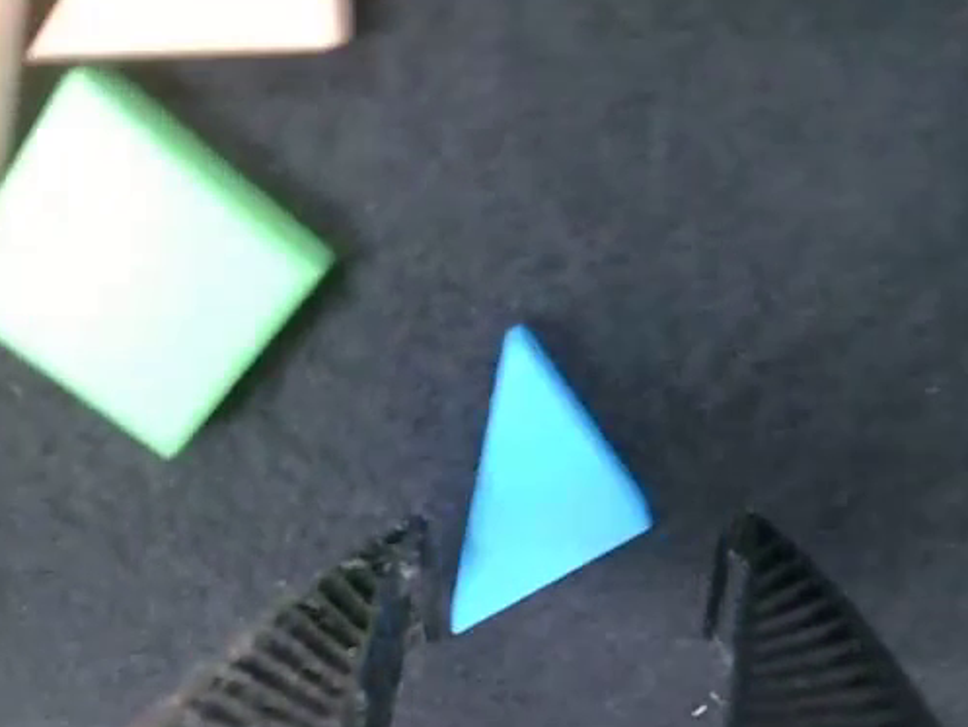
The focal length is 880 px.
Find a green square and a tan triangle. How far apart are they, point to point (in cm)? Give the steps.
Green square: at (133, 267), depth ≈ 11.7 cm
Tan triangle: at (191, 12), depth ≈ 10.3 cm
Offset across the image ≈ 3.0 cm
Depth offset = 11.7 − 10.3 = 1.4 cm
Straight-line distance = √(offset across the image² + depth offset²) = √(3.0² + 1.4²) = 3.3 cm
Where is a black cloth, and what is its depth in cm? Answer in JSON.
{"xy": [896, 209], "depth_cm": 12.3}
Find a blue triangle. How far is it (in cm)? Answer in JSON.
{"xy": [546, 484], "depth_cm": 13.8}
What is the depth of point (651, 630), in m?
0.156
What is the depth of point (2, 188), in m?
0.113
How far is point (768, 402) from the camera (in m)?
0.136
